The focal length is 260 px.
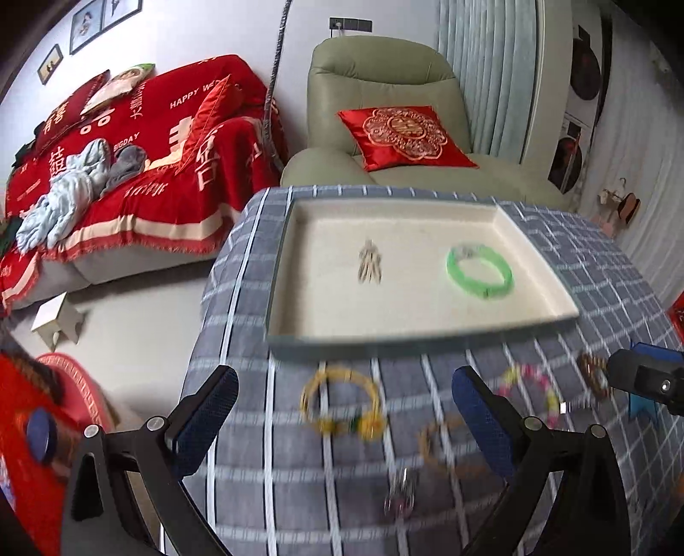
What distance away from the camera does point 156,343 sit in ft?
2.706

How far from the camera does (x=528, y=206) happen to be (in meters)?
0.411

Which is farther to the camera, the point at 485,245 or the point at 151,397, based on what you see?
the point at 151,397

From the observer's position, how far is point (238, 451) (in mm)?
142

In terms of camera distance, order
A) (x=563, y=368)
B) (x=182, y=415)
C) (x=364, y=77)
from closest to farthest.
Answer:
(x=182, y=415) < (x=563, y=368) < (x=364, y=77)

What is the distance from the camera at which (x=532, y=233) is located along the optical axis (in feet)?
1.122

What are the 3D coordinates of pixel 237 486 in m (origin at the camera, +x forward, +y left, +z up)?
(0.125, 0.069, -0.124)

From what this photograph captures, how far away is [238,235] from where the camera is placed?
31.9 centimetres

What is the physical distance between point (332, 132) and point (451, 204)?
83.6cm

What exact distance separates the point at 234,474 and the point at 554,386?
26.0 cm

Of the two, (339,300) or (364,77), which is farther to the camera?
(364,77)

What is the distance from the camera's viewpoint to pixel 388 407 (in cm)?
16.8

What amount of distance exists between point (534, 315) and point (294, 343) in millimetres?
235

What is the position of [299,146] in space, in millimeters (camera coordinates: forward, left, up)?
(1384, 275, 870)

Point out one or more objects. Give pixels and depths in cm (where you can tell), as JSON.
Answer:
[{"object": "thin brown bracelet", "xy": [445, 445]}, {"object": "yellow bead bracelet", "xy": [342, 402]}, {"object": "beige hair clip", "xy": [370, 267], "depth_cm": 26.4}, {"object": "green bangle", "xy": [479, 272]}, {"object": "cream tray", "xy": [428, 332]}]

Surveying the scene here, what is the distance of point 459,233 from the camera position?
0.317m

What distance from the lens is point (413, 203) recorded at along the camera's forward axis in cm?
32.2

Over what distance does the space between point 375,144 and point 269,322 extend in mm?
806
